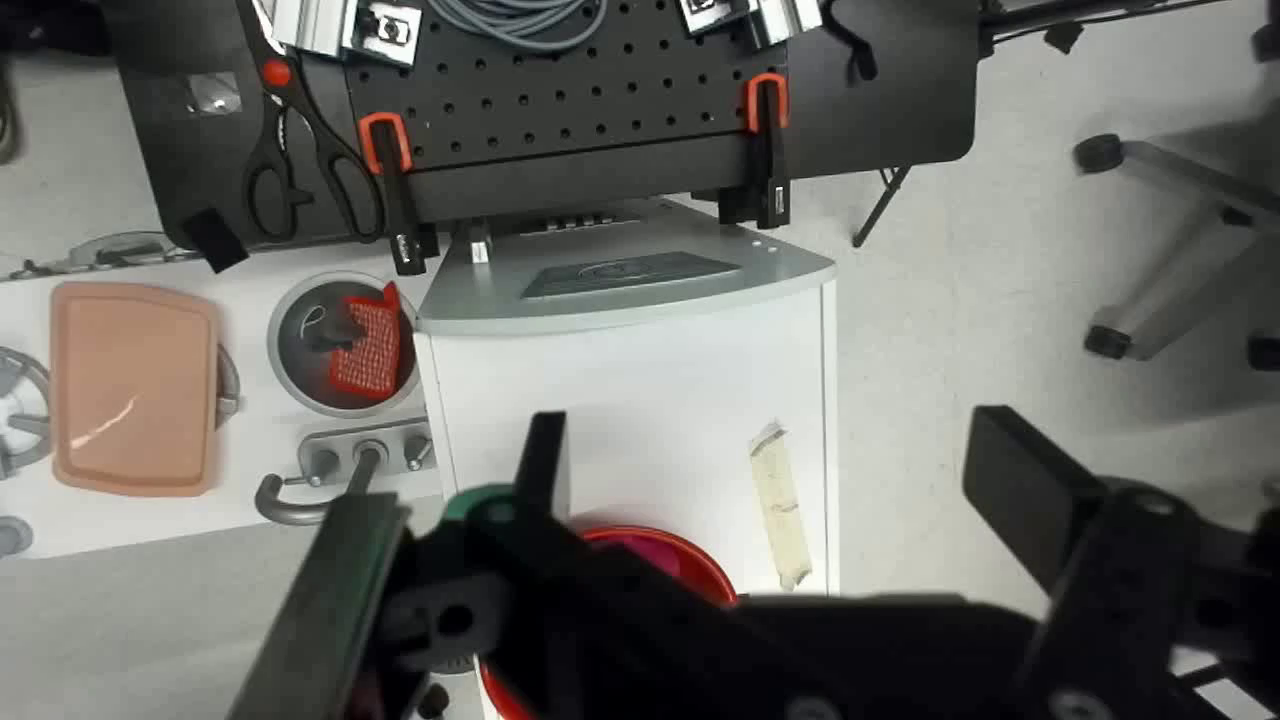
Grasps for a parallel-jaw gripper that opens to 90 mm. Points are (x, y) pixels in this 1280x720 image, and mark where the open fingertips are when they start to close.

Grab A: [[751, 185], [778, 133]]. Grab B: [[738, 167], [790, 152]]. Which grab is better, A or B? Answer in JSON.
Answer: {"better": "B", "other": "too_narrow"}

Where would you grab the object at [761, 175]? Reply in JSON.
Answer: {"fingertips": [[734, 167], [792, 160]]}

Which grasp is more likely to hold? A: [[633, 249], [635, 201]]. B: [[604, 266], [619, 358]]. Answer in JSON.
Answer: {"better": "B", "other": "misses"}

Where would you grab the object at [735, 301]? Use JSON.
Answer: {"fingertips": [[605, 286], [609, 340]]}

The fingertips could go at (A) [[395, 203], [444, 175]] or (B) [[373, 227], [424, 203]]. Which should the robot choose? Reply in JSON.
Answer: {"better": "B", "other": "finger_hits_object"}

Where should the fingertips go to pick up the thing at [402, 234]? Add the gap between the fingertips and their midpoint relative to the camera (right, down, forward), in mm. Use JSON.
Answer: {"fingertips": [[371, 203], [423, 193]], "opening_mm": 35, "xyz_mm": [-164, -110, 499]}

